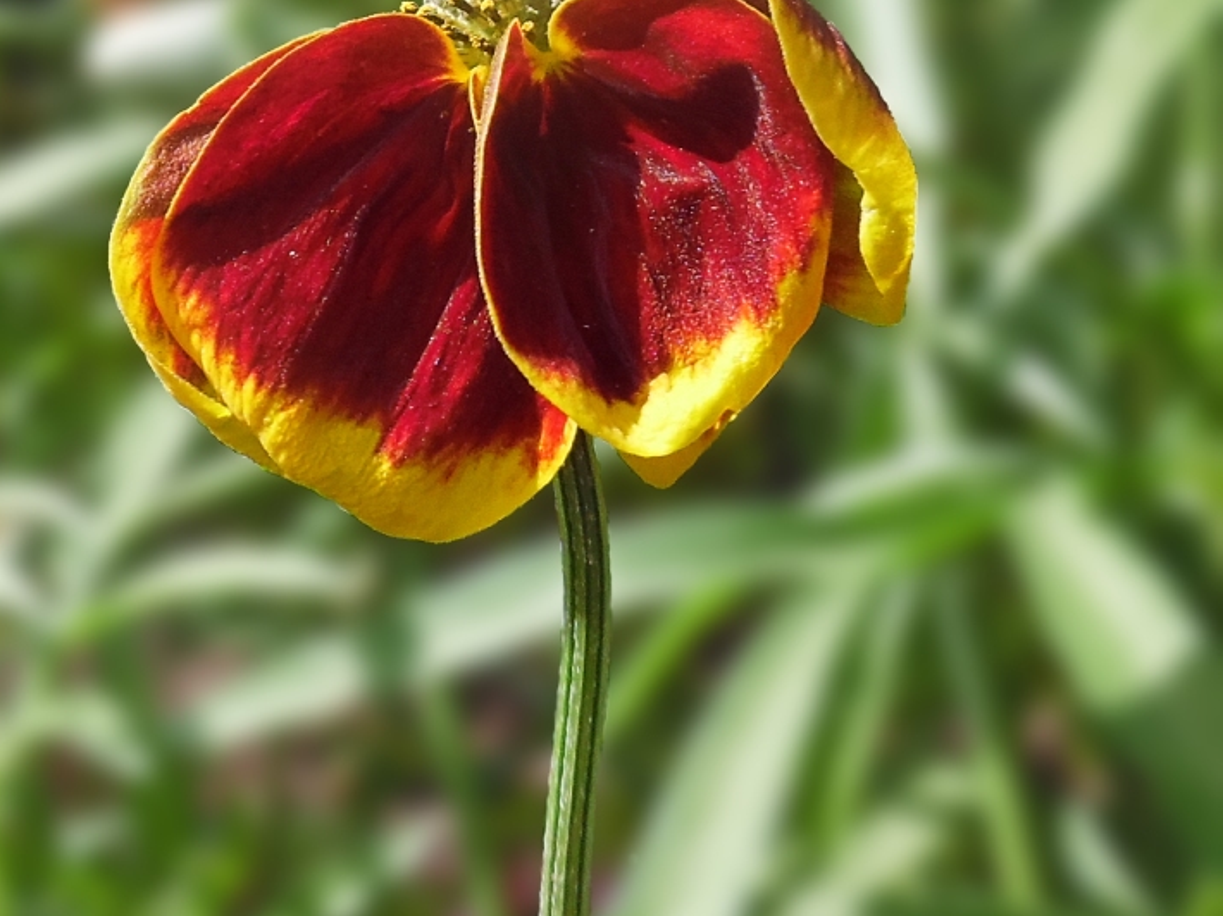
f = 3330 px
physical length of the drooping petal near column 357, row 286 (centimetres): 3.3
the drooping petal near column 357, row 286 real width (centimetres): 2.0
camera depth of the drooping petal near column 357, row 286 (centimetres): 21.7
